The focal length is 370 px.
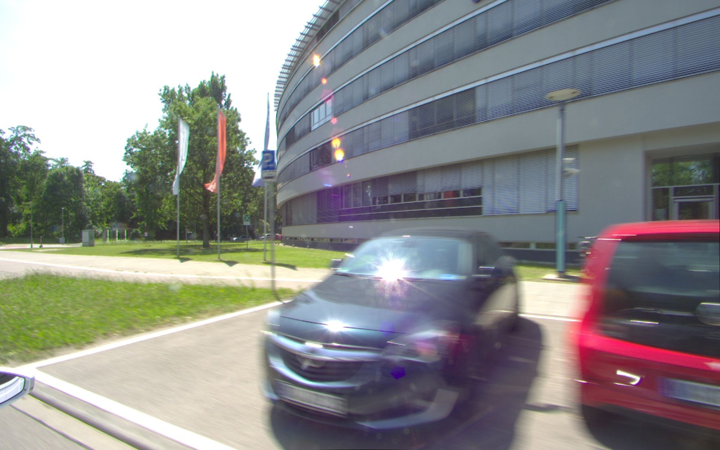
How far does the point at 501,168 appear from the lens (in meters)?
17.3

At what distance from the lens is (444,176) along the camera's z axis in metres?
19.7

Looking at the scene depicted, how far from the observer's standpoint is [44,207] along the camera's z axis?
200 feet

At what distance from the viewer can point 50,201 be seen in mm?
59797

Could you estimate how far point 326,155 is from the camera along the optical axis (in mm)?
28713

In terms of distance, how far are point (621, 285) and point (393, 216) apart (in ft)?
67.0

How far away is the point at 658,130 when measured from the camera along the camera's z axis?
12.7 m

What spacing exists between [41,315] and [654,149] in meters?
18.0

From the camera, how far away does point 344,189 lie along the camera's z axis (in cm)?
2761

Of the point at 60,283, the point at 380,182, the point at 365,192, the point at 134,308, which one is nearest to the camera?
the point at 134,308

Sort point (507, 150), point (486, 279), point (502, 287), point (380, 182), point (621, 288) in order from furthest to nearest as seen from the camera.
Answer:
point (380, 182)
point (507, 150)
point (502, 287)
point (486, 279)
point (621, 288)

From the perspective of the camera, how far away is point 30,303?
6.79 m

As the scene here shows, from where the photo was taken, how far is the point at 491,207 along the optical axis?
1764 cm

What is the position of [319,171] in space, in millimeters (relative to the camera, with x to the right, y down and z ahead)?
(-3287, -4685, 29498)

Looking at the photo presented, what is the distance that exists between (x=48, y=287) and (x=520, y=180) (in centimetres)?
1710

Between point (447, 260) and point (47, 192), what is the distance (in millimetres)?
75902

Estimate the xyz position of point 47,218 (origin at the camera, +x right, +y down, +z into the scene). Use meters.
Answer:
(-51.78, -2.08, 60.82)

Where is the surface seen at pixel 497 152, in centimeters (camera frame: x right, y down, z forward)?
(619, -347, 1670)

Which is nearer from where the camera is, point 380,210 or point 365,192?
point 380,210

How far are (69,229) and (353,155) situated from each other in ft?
201

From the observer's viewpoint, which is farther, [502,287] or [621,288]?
[502,287]

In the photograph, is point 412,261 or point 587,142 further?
point 587,142

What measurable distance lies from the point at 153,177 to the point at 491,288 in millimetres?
27824
